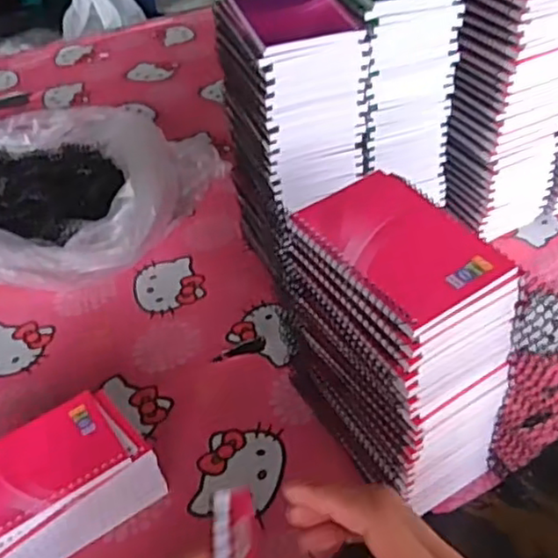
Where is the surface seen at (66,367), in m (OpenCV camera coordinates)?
(-0.207, 0.086, 0.655)

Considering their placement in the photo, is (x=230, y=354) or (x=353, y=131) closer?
(x=353, y=131)

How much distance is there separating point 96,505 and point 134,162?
1.191 ft

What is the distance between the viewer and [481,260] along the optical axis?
387 millimetres

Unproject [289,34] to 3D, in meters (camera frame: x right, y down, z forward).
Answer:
(0.009, -0.198, 0.524)

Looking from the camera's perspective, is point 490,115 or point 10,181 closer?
point 490,115

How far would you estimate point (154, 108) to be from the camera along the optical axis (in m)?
1.042

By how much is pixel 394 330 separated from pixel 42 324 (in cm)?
45.4

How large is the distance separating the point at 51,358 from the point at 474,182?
46.5 cm

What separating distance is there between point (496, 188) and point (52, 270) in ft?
1.540

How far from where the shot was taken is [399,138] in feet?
2.089

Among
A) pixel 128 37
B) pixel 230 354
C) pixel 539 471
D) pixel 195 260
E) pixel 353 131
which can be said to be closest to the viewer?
pixel 539 471

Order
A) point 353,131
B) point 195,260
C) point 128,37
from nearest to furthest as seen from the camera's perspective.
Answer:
point 353,131 → point 195,260 → point 128,37

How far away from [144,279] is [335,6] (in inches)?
14.27

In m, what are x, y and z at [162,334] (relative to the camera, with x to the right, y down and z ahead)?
(-0.118, 0.055, 0.674)

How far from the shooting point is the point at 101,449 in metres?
0.509

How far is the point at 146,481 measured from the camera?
0.542 meters

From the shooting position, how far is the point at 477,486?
520mm

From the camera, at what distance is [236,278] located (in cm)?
72.1

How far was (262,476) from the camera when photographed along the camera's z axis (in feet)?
1.791

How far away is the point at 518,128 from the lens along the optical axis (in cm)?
63.1

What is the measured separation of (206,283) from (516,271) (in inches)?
15.94

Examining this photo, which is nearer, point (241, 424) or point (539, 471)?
point (539, 471)
